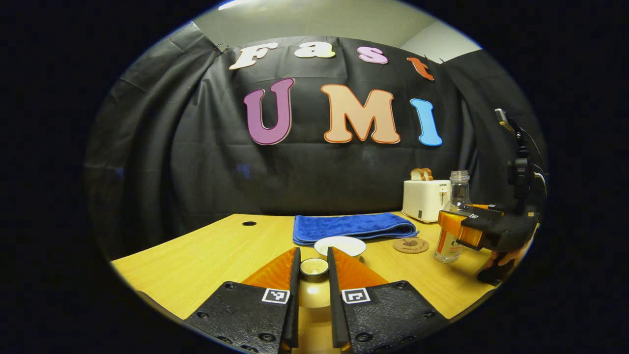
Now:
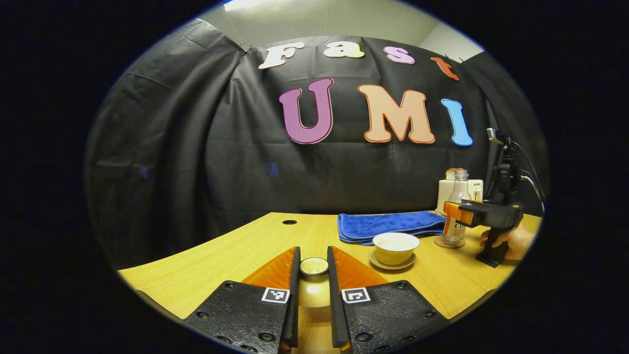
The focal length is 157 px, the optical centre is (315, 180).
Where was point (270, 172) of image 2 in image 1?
[232, 173]
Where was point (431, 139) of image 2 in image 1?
[396, 139]
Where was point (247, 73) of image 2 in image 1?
[218, 73]
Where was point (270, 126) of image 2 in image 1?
[234, 127]
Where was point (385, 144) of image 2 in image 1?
[345, 144]
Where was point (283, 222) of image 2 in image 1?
[243, 223]
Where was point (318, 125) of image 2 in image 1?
[278, 125]
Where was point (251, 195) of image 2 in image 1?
[215, 197]
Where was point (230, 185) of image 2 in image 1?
[194, 187]
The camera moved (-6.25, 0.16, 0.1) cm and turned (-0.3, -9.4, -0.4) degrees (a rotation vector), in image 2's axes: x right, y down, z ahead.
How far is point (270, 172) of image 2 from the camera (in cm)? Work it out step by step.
Match in image 1: (232, 173)
Lens distortion: too large to triangulate
Estimated depth ≈ 69.0 cm
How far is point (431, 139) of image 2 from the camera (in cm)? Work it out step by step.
Match in image 1: (396, 139)
Lens distortion: too large to triangulate
Estimated depth ≈ 54.5 cm
